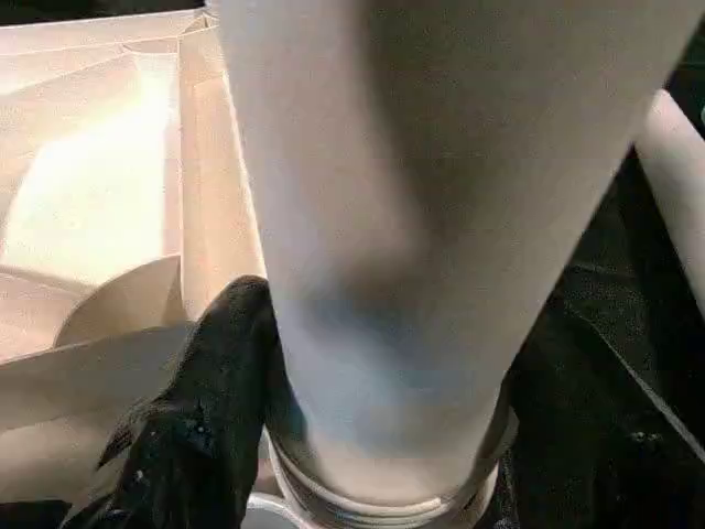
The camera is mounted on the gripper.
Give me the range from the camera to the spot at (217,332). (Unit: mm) 73
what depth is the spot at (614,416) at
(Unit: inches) 2.3
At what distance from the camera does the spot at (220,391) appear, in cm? 6.3
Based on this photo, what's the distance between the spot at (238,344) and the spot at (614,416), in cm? 5.6
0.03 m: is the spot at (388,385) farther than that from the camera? Yes.
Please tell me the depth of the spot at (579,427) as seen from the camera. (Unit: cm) 6.2
